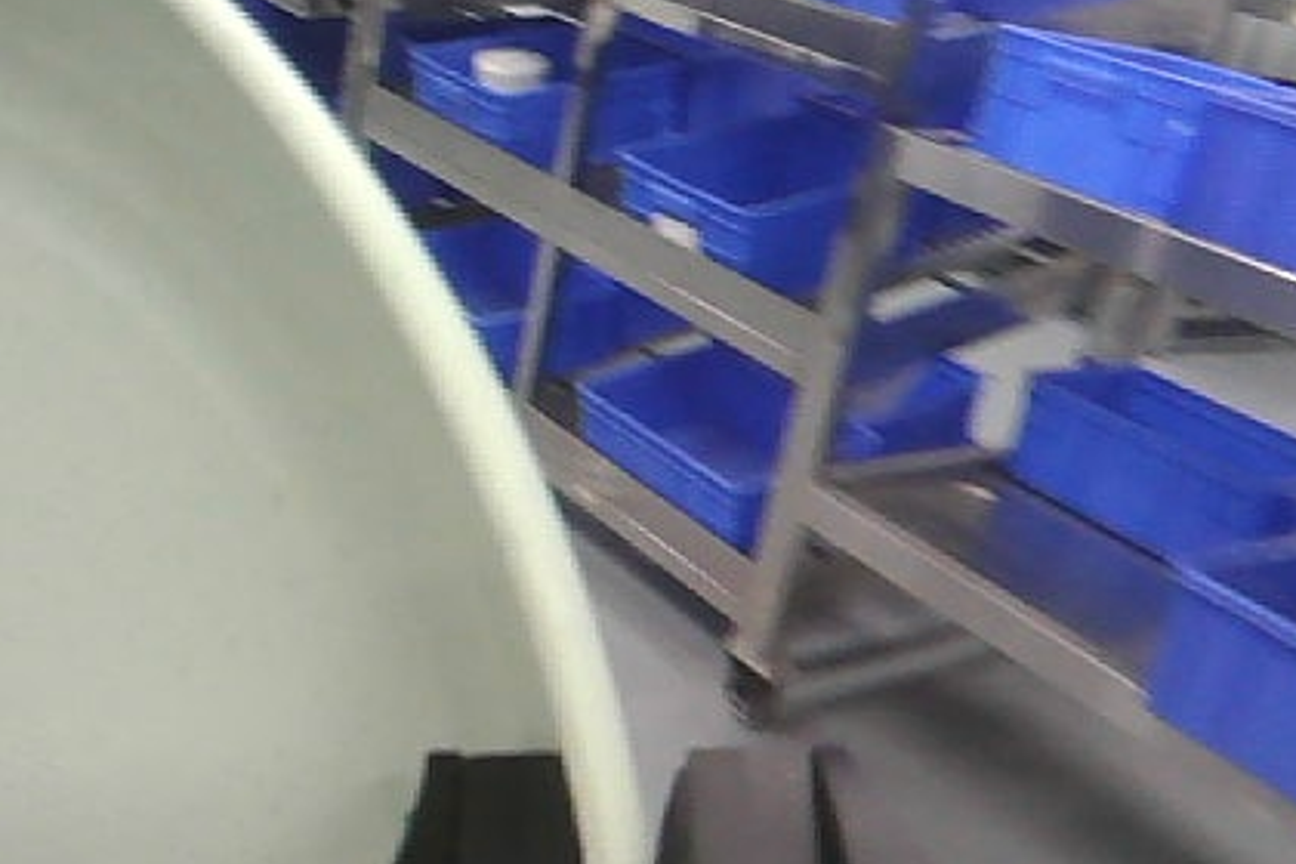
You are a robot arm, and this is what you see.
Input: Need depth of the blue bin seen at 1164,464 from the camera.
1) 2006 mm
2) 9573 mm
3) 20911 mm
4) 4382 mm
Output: 1) 2006 mm
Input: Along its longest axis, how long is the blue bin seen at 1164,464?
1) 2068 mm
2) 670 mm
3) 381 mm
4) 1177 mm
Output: 3) 381 mm
